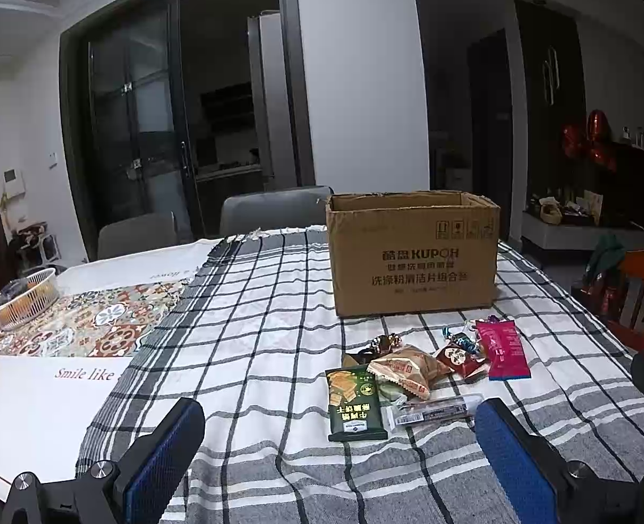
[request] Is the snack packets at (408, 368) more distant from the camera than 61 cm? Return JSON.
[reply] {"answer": false}
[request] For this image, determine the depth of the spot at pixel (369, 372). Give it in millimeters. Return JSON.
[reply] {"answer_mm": 311}
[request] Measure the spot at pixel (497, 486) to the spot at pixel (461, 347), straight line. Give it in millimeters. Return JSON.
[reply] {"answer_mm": 172}
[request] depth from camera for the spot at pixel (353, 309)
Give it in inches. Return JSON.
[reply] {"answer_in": 17.6}
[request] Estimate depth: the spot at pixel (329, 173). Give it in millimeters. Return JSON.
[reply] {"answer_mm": 1629}
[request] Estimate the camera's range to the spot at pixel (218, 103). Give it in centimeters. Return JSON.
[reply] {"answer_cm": 344.8}
